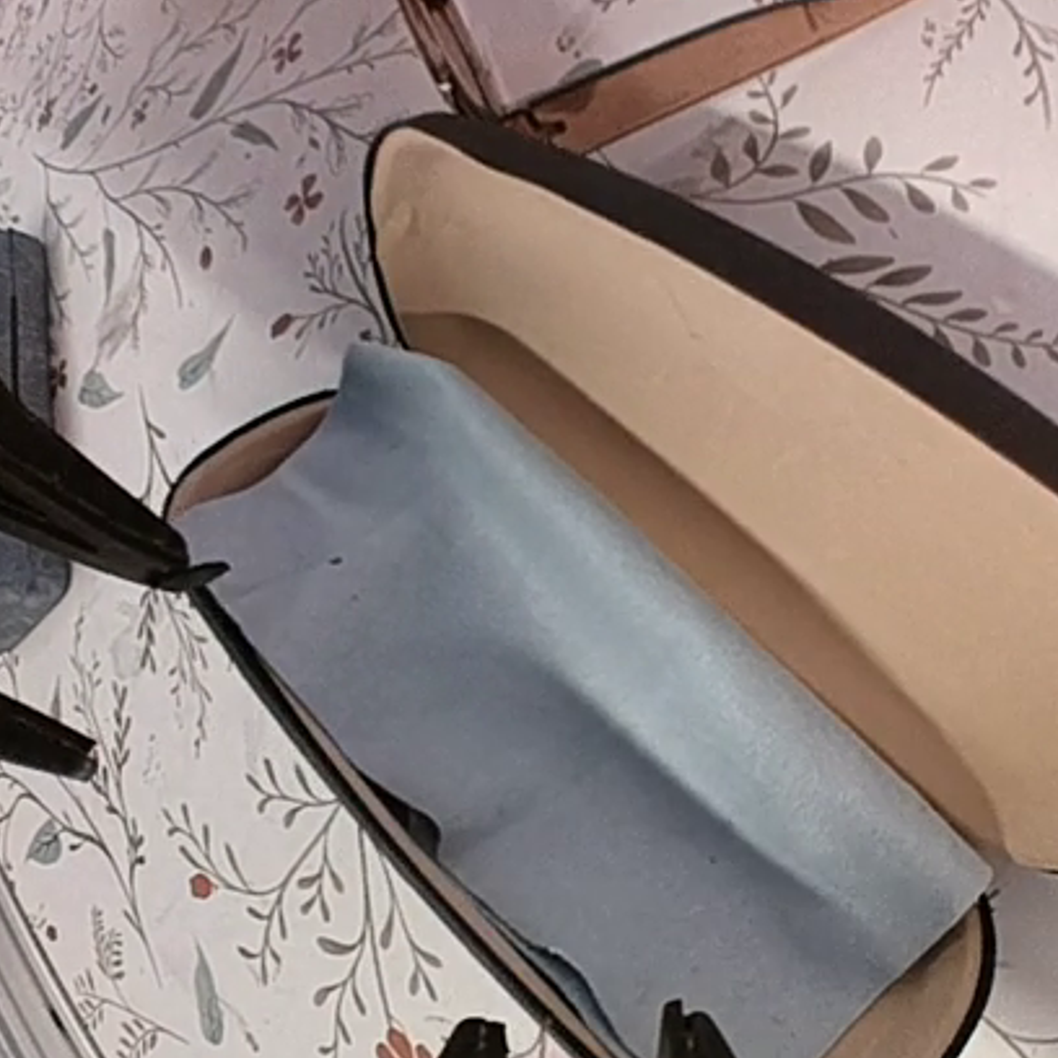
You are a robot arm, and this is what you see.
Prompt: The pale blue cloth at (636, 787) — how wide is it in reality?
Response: 5.3 centimeters.

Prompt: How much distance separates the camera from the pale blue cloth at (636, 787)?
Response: 12.9 centimeters.

